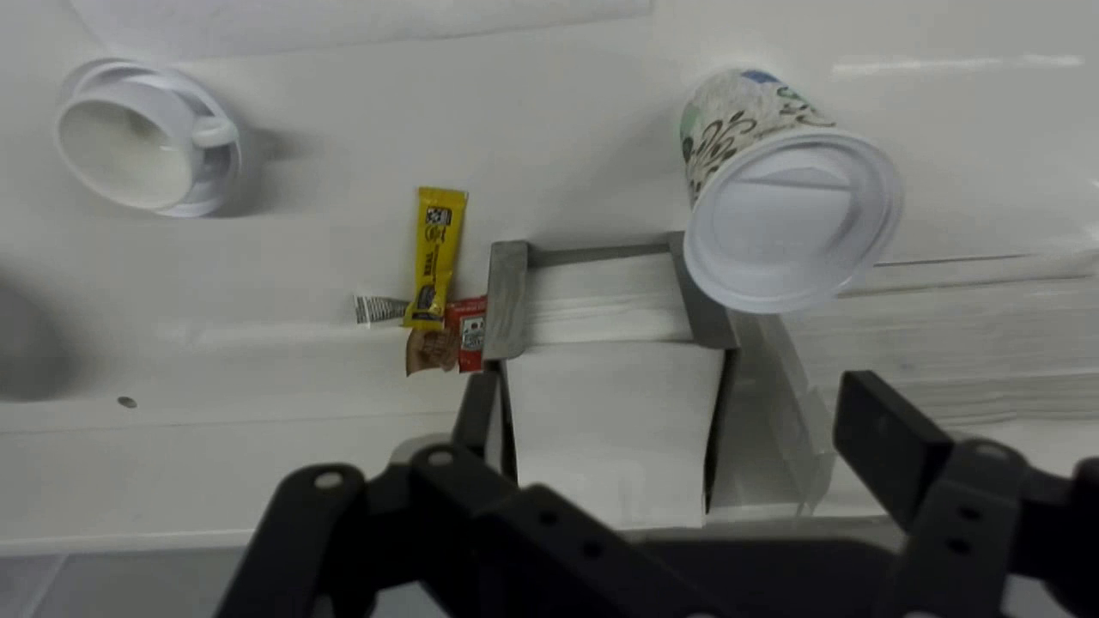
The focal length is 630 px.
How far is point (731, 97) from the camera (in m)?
0.310
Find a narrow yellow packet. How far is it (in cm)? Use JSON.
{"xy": [440, 215], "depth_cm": 40.0}
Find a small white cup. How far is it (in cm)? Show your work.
Position in the image: (135, 138)
Endpoints: (110, 199), (165, 89)
Apparent size = √((165 - 110)² + (199 - 89)²) = 123 px
True size ≈ 6.5 cm
Distance = focal length × true size / apparent size = 630 × 6.5 / 123 = 33.3 cm
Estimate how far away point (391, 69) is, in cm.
33.8
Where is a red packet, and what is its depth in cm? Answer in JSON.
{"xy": [464, 310], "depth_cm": 44.5}
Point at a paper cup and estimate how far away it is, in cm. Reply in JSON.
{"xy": [795, 190], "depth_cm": 27.7}
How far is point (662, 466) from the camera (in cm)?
41.7
